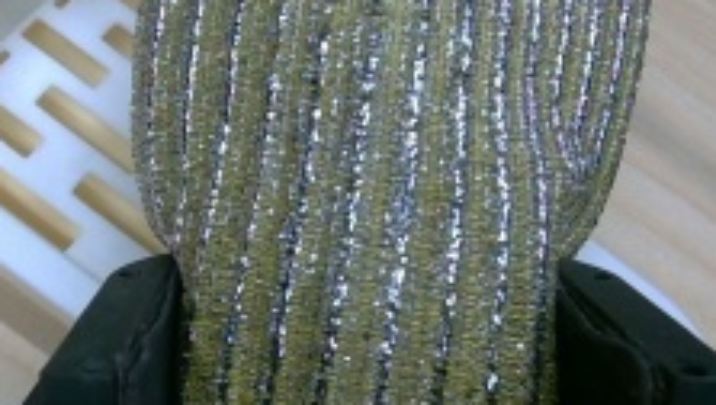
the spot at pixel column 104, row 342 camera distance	0.070 m
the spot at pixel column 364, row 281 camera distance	0.079 m
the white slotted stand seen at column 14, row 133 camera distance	0.119 m
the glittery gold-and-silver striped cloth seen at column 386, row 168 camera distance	0.082 m
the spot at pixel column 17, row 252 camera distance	0.109 m
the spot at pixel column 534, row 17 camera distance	0.091 m
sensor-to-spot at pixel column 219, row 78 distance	0.088 m
